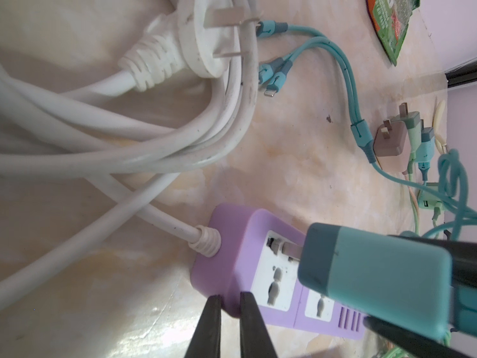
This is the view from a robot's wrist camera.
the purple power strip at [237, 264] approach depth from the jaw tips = 0.010 metres
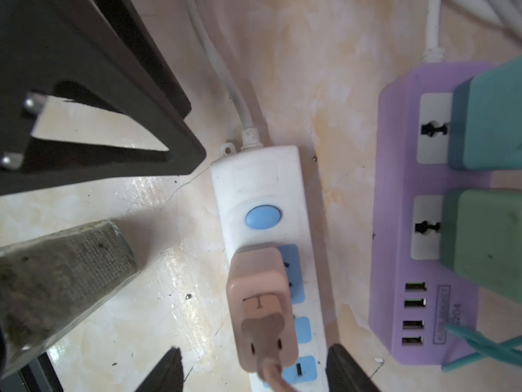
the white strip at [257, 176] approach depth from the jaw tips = 0.072 metres
